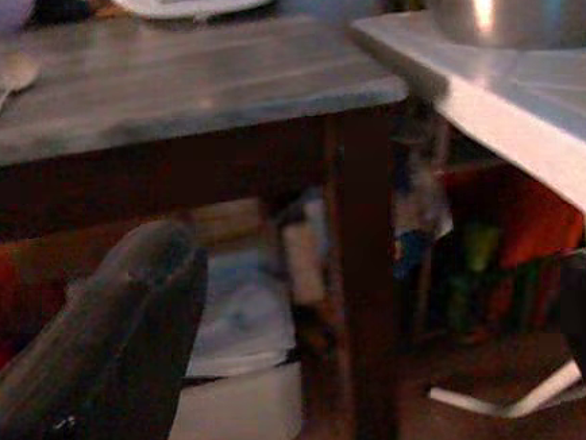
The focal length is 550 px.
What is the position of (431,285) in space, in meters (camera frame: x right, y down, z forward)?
(0.265, 0.126, 1.029)

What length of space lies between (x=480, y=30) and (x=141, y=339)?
1.724ft

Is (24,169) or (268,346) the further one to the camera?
(268,346)

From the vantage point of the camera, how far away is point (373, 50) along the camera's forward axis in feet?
2.096

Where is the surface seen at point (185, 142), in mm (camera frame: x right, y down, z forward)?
(-84, -61, 443)

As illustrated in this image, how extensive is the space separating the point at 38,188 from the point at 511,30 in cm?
43.2

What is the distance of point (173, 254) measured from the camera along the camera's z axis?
0.088m

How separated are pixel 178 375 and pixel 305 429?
1.039m

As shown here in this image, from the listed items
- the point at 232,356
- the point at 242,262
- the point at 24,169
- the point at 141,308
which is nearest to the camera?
the point at 141,308

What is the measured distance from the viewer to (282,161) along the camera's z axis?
47.3 cm

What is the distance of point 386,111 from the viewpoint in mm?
471

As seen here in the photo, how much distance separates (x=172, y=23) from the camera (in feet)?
2.692

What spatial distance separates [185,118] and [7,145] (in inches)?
5.12

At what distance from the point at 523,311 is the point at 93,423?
1.112m

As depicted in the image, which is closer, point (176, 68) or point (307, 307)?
point (176, 68)

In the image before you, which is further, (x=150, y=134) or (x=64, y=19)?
(x=64, y=19)

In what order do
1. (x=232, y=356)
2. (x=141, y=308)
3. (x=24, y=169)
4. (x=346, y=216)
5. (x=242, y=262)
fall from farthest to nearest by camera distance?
(x=242, y=262)
(x=232, y=356)
(x=346, y=216)
(x=24, y=169)
(x=141, y=308)

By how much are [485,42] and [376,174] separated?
0.174 m

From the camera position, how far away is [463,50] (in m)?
0.530

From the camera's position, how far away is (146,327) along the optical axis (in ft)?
0.241

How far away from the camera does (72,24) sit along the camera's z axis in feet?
2.948

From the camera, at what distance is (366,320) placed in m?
0.604

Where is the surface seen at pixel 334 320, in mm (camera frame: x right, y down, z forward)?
(48, 118, 639)
